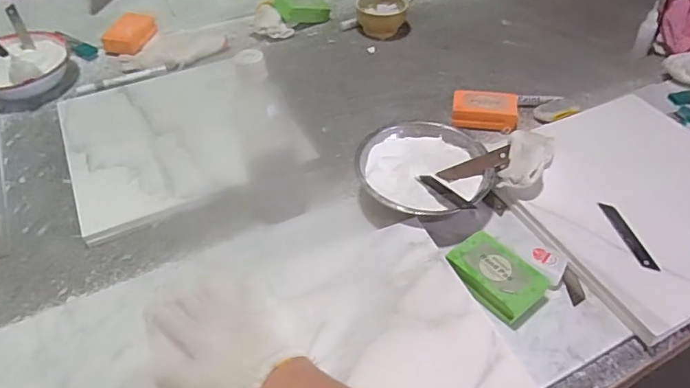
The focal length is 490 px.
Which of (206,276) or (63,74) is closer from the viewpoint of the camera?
(206,276)

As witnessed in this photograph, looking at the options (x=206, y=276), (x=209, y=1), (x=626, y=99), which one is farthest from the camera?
(x=209, y=1)

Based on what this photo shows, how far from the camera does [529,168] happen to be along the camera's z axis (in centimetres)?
57.6

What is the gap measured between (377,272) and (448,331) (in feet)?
0.310

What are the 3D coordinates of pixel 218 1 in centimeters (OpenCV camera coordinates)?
(-24.9, -38.1, 99.6)

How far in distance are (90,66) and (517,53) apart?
74.8cm

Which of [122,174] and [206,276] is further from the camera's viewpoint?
[122,174]

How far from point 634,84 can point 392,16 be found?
425 millimetres

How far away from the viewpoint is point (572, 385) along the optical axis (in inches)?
18.16

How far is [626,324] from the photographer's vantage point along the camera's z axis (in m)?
0.494

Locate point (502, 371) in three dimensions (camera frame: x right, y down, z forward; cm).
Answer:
(14.3, 16.0, 43.9)

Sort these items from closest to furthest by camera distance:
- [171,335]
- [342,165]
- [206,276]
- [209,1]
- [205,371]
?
[205,371] → [171,335] → [206,276] → [342,165] → [209,1]

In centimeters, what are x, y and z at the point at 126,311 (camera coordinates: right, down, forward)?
(-22.4, 12.1, 50.8)

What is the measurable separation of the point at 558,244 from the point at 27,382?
557 millimetres

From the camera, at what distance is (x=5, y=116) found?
2.525ft

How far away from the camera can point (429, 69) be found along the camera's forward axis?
858 mm

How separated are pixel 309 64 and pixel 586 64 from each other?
48.3 centimetres

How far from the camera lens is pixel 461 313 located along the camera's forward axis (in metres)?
0.476

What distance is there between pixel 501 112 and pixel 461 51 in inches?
9.50

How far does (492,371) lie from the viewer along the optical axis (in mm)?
438

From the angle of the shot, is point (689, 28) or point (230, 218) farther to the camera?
point (689, 28)

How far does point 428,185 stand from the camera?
1.950 ft

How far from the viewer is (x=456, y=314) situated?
18.69 inches
